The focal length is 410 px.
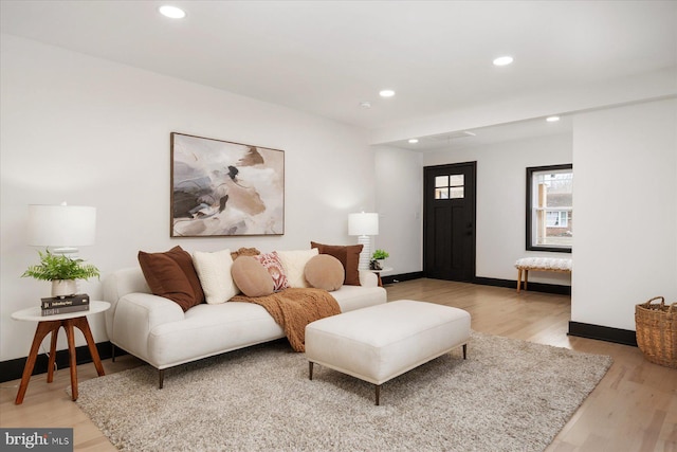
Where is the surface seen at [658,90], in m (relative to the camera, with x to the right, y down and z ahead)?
(2.73, -1.15, 3.51)

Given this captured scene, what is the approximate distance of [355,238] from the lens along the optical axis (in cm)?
570

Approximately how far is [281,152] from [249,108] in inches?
23.6

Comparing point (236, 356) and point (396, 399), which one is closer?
point (396, 399)

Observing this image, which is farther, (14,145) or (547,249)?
(547,249)

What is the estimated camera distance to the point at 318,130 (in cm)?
518

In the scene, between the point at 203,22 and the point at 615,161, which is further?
the point at 615,161

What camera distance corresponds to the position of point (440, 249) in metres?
7.50

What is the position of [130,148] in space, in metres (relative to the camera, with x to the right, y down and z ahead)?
(-1.78, -0.66, 3.53)

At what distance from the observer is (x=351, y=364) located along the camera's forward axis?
2.53 meters

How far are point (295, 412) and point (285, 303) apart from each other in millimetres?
1157

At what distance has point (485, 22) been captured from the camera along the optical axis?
2.71m

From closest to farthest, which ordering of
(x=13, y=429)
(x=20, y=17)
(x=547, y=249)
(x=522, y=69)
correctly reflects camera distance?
(x=13, y=429)
(x=20, y=17)
(x=522, y=69)
(x=547, y=249)

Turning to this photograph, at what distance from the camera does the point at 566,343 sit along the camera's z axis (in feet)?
12.4

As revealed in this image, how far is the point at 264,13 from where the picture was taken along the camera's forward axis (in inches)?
103

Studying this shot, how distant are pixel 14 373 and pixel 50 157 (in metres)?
1.58

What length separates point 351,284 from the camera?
4336mm

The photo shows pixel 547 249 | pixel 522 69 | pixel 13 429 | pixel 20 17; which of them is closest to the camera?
pixel 13 429

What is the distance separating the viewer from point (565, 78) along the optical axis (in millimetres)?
3754

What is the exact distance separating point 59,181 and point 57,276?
876 mm

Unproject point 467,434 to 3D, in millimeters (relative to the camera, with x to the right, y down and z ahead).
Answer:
(658, 1067, 2111)

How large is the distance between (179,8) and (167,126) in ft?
4.60

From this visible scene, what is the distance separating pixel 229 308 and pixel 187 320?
0.38 m
